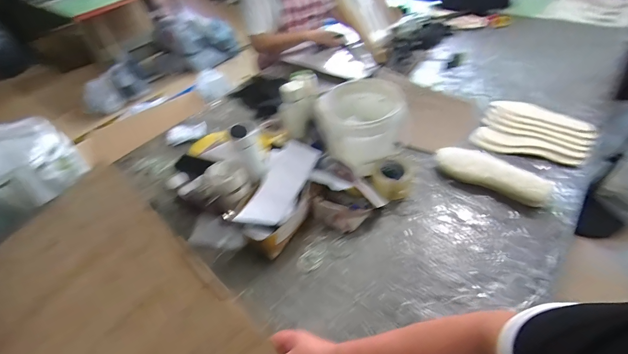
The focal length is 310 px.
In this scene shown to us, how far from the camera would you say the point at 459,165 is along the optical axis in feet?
2.79

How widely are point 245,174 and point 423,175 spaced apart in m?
0.48

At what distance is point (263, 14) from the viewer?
4.373ft

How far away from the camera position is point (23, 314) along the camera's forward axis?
64.3 centimetres

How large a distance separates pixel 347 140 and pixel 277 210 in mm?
256

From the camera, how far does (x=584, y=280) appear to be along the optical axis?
3.750 ft

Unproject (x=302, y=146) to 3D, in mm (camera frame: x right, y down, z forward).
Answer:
(-30, -78, 803)

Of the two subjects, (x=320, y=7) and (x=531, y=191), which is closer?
(x=531, y=191)

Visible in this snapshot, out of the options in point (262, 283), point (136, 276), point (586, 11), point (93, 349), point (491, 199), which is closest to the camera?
point (93, 349)

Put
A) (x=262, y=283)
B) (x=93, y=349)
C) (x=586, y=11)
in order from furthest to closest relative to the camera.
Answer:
1. (x=586, y=11)
2. (x=262, y=283)
3. (x=93, y=349)

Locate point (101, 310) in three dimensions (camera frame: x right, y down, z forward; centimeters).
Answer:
(-40.5, 25.5, 60.3)

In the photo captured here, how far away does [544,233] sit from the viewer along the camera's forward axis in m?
0.71

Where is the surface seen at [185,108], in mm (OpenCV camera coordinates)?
(-628, -336, 1565)

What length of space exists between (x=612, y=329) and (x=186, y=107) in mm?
1647

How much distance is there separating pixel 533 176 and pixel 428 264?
14.15 inches

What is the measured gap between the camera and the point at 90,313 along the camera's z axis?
0.60 m

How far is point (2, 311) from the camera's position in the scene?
0.66 metres

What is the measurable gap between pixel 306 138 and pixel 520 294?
62.9 cm

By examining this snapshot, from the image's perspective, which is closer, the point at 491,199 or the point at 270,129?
the point at 491,199

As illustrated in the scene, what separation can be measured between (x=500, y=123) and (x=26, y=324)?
129.0 cm

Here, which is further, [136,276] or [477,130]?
[477,130]

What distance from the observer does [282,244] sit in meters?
0.73

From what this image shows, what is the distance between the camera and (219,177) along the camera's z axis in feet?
2.49
